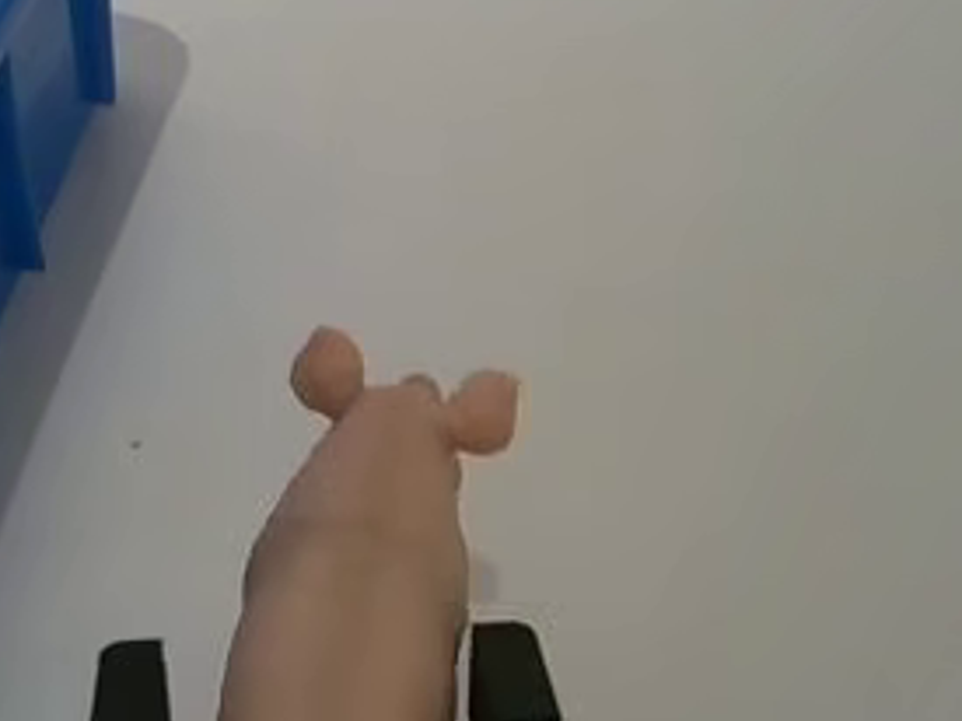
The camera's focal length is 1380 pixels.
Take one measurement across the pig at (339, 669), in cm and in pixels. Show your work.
True size ~ 2.7 cm
Endpoints: (231, 653), (456, 688)
Apparent size = sqrt((456 - 231)**2 + (688 - 653)**2) = 228 px
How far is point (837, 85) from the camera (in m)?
0.303
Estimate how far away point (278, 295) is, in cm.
25.7
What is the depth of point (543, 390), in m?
0.247
